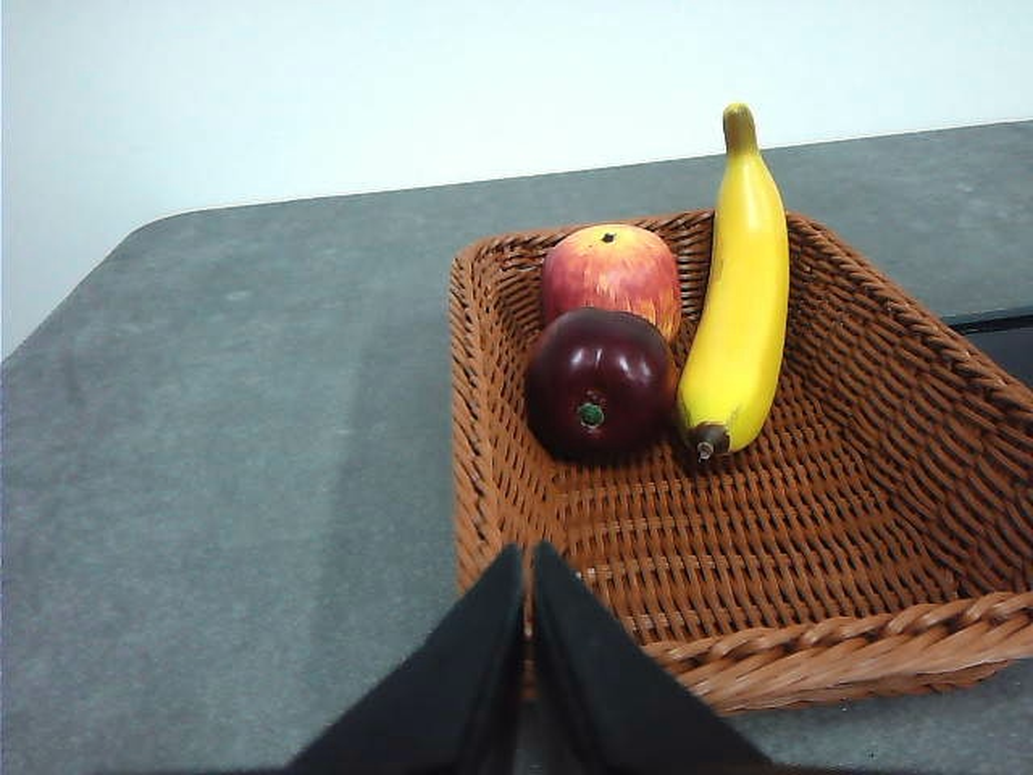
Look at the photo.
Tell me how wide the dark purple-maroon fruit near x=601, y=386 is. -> approx. 0.062m
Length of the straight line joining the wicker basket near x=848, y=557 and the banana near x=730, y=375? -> approx. 0.081m
